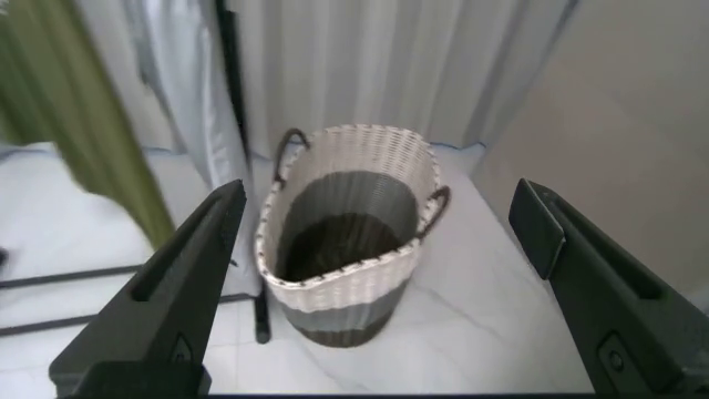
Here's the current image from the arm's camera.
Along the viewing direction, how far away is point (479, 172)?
roughly 61.4 inches
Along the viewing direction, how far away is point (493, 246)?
roughly 52.0 inches
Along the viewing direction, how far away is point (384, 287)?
roughly 27.7 inches
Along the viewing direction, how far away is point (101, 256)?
roughly 42.6 inches
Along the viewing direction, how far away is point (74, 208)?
roughly 46.9 inches
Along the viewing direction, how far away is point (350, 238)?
roughly 44.8 inches
